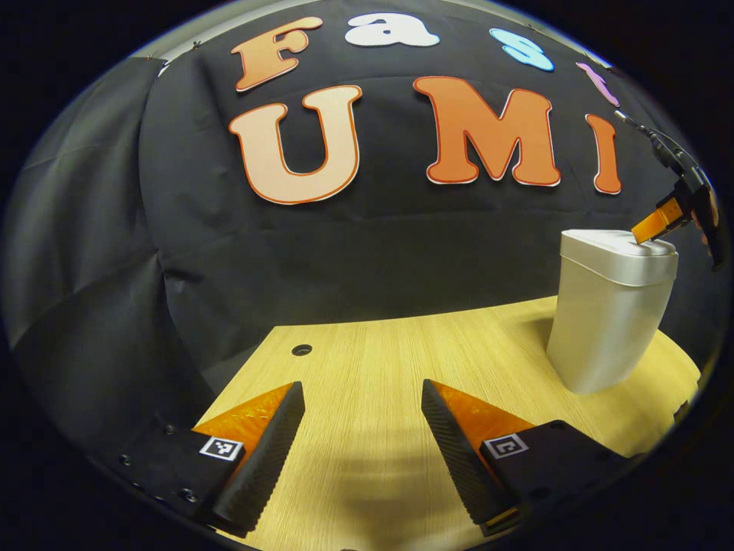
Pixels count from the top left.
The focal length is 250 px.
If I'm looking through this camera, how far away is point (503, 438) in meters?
About 0.067 m.
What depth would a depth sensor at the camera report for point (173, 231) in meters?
It's 0.467 m away.
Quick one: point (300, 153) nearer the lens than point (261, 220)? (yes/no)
yes
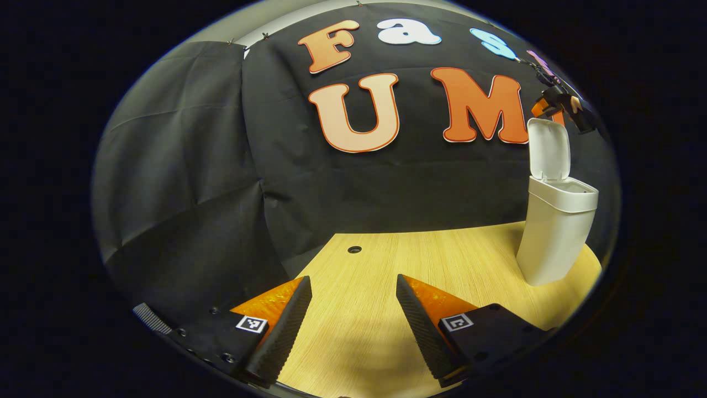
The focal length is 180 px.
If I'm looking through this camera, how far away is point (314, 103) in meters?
About 0.578 m.
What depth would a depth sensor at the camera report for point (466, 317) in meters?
It's 0.061 m away.
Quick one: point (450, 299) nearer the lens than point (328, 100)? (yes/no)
yes
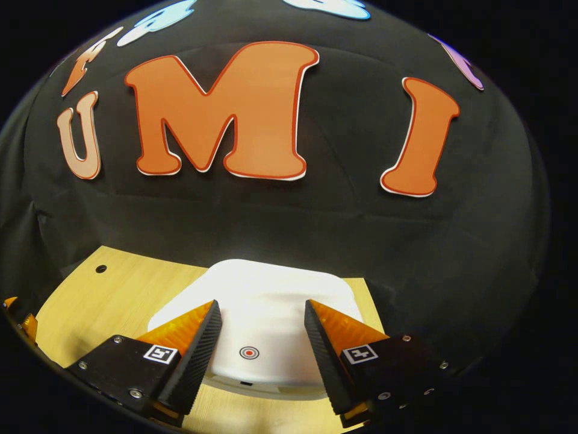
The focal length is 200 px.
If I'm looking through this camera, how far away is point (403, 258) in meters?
About 0.489 m.
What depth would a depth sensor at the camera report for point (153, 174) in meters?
It's 0.316 m away.
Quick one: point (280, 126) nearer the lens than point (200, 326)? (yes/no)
no
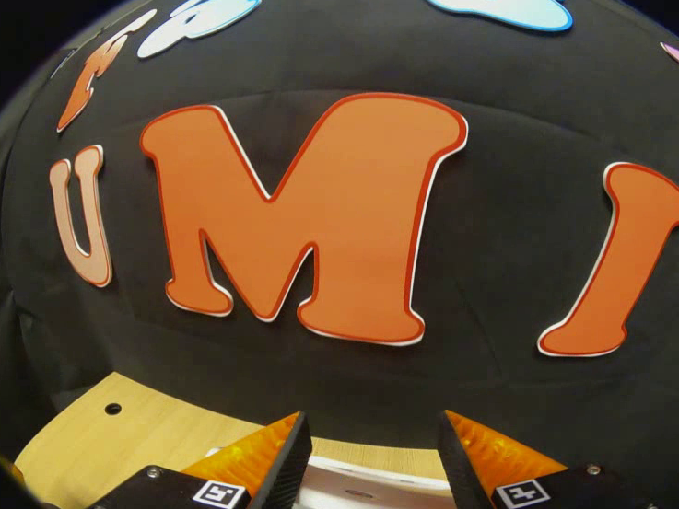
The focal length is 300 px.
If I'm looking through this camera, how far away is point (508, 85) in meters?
About 0.189 m.
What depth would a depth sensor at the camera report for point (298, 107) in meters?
It's 0.235 m away.
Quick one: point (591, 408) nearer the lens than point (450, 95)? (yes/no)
no
